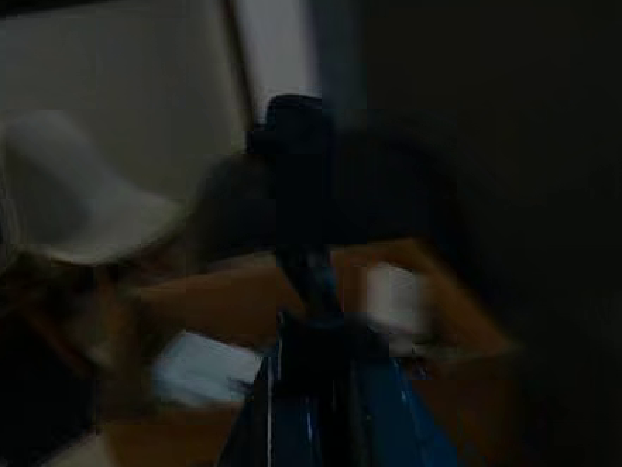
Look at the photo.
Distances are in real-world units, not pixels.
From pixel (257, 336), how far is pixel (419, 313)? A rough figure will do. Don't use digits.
Twenty-three centimetres.

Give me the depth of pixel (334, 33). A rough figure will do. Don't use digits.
Ninety-two centimetres.

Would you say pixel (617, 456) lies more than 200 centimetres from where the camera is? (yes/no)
No.

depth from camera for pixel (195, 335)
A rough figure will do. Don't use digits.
Eighty-one centimetres.

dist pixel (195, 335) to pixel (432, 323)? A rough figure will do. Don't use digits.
Thirty-three centimetres.

